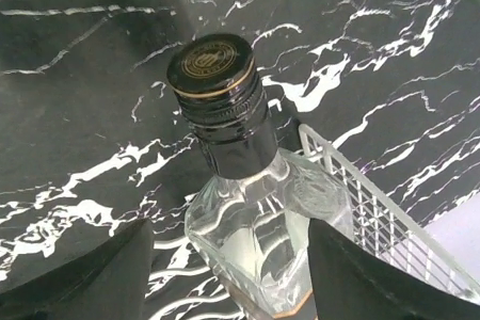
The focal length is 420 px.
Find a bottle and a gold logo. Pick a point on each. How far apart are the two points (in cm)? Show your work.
Bottle: pixel (224, 227), depth ≈ 18.0 cm
Gold logo: pixel (209, 59), depth ≈ 13.0 cm
Difference across the image ≈ 5.9 cm
Depth difference = 18.0 − 13.0 = 5.0 cm
Distance = √(difference across the image² + depth difference²) = √(5.9² + 5.0²) = 7.7 cm
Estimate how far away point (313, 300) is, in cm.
20.4
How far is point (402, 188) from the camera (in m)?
0.366
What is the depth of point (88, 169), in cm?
20.0
